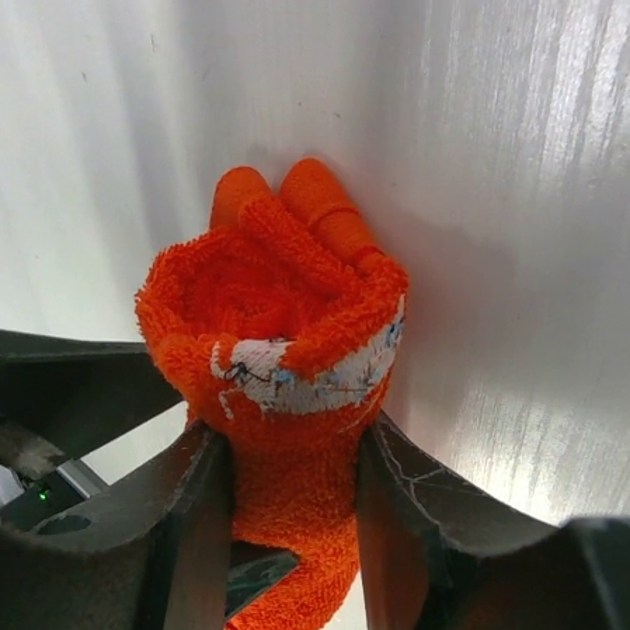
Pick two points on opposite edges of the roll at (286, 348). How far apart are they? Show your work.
Actual span ≈ 10.9 cm
Endpoints: (235, 168), (353, 579)
Span in pixels = √((353 − 235)² + (579 − 168)²) = 428 px
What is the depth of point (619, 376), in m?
0.110
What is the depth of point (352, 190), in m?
0.134
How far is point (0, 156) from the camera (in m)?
0.265
